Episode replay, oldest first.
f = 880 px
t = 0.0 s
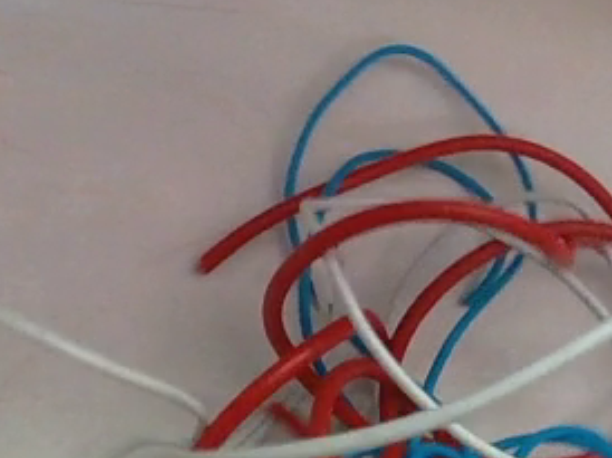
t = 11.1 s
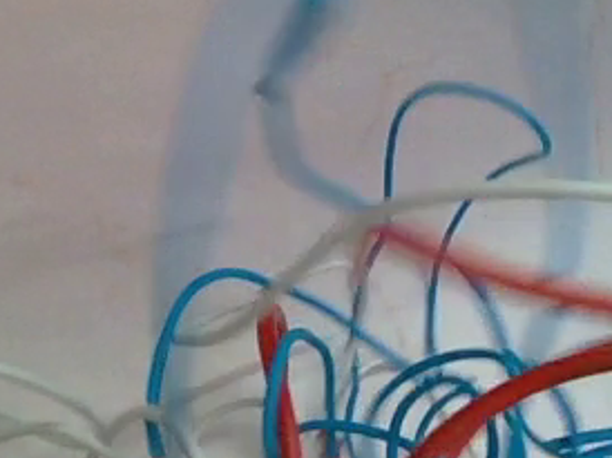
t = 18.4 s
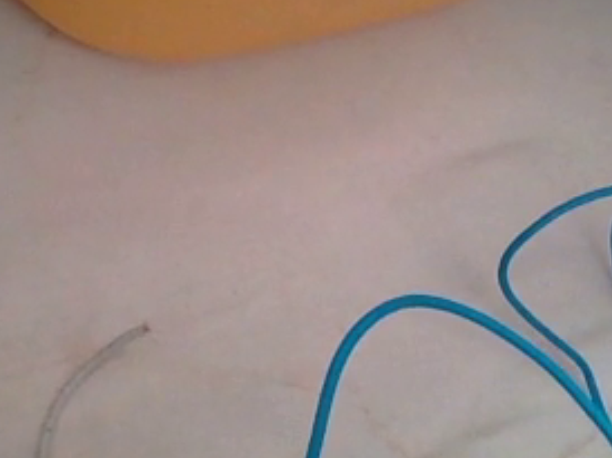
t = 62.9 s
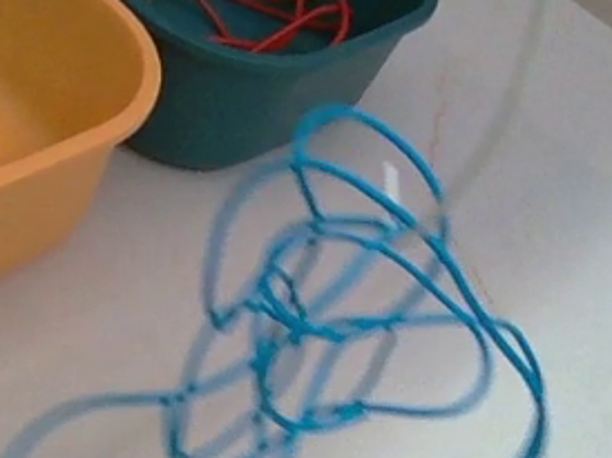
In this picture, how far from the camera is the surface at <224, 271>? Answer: 31.2cm
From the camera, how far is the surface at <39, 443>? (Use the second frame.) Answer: 15.7cm
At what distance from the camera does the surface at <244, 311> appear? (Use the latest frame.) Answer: 30.2cm
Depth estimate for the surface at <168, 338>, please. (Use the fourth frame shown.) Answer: 28.1cm
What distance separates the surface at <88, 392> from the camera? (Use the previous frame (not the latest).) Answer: 16.7cm
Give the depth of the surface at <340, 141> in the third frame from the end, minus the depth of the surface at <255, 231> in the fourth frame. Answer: -9.9cm
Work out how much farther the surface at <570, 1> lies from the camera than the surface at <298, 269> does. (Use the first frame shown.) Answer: 4.8cm
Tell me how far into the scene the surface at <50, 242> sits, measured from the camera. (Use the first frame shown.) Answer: 15.1cm
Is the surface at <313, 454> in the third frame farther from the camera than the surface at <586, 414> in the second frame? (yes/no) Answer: no
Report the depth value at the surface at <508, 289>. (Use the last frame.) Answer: 37.0cm
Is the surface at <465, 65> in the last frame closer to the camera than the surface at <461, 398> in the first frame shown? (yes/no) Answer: no
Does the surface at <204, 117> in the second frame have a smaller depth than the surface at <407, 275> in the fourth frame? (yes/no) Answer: yes
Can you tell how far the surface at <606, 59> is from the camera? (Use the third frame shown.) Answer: 24.2cm
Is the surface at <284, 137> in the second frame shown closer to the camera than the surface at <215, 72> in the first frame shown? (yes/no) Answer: no
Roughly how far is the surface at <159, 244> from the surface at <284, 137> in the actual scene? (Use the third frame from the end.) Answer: 5.0cm
